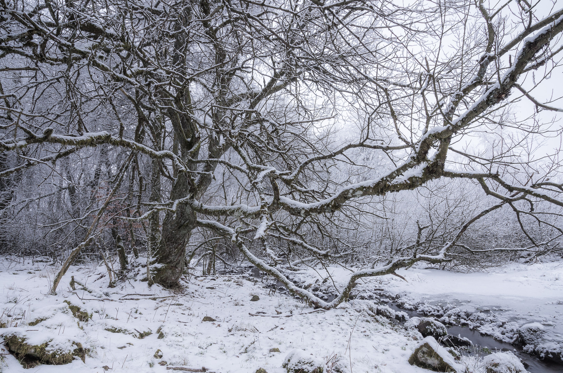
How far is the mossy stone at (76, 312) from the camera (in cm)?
312.1
